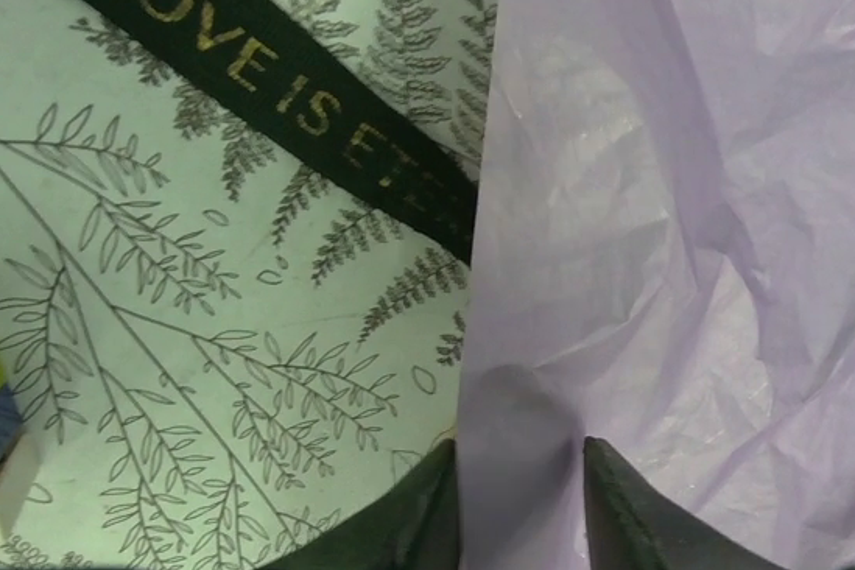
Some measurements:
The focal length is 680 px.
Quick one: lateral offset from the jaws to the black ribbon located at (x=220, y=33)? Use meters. About 0.061m to the left.
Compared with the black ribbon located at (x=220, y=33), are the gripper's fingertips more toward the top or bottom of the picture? The gripper's fingertips are nearer the bottom of the picture than the black ribbon located at (x=220, y=33).
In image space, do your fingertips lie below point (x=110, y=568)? No.
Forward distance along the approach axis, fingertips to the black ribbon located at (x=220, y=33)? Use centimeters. 5.7cm or so.
